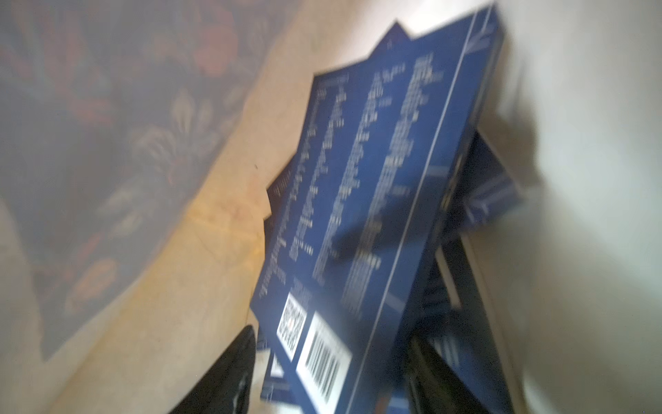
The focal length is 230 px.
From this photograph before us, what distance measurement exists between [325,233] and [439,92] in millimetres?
78

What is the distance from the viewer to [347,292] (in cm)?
10.1

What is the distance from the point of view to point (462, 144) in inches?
3.15

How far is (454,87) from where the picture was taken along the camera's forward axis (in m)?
0.086

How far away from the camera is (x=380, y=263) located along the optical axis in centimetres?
9.3

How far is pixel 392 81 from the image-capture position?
11.2 cm

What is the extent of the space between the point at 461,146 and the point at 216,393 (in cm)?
10.2

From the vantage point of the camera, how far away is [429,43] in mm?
98

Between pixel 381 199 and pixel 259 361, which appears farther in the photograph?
pixel 259 361

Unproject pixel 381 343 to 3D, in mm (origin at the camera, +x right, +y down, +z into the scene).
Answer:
(19, 47, 85)

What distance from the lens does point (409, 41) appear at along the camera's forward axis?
109mm

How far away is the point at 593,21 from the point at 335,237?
0.114m

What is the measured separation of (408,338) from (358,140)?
0.086 metres

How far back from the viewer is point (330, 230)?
0.120 m

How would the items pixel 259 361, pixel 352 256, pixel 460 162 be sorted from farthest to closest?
pixel 259 361 → pixel 352 256 → pixel 460 162

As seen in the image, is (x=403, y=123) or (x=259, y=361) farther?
(x=259, y=361)

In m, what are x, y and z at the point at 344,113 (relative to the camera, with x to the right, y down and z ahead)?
(0.009, -0.049, 0.136)

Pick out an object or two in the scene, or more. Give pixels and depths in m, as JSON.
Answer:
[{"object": "navy book", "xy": [358, 215], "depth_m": 0.108}]
